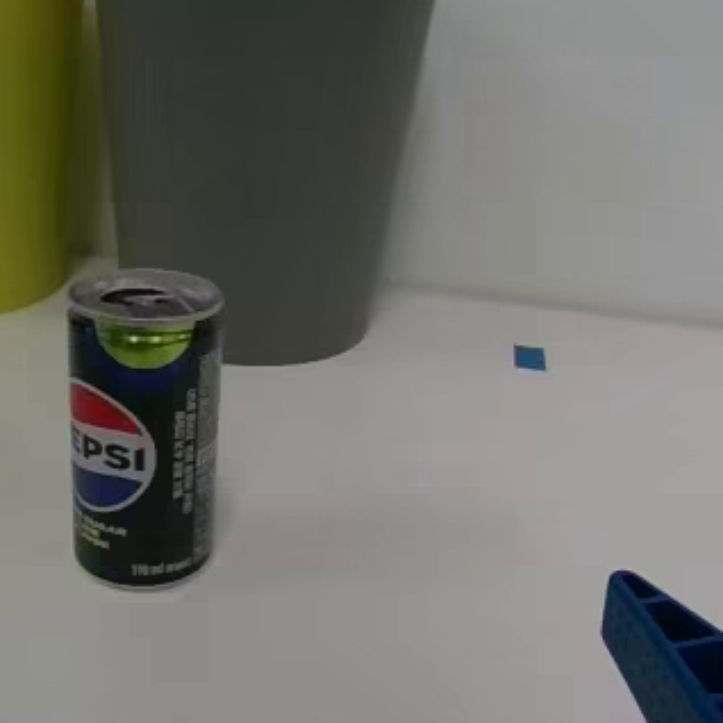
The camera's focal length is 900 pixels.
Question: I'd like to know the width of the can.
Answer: 1.9 inches

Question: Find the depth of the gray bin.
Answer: 17.7 inches

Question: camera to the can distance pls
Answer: 11.2 inches

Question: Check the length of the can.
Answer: 4.5 inches

